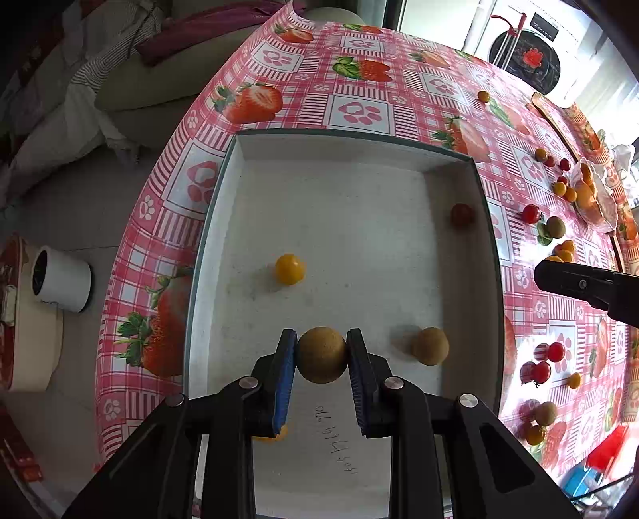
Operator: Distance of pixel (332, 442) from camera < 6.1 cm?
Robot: No
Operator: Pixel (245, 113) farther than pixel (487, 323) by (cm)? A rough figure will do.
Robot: Around 7 cm
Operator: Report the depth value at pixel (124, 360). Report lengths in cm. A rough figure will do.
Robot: Around 13 cm
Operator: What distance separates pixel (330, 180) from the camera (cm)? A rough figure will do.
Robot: Around 20 cm
